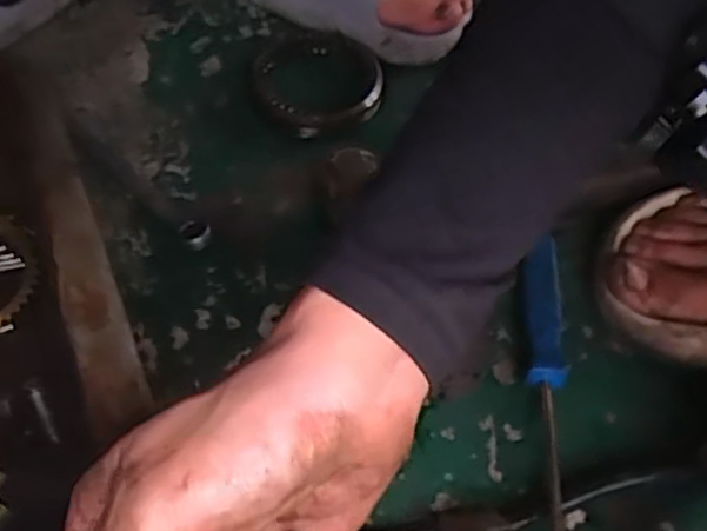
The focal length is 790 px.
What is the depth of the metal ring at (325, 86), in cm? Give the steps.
Opposite edges: (251, 85), (385, 85)
Real size ≈ 9.4 cm
Size in the image = 385 - 251 = 134 px
Depth = focal length · real size / size in the image = 790 · 9.4 / 134 = 55.4 cm
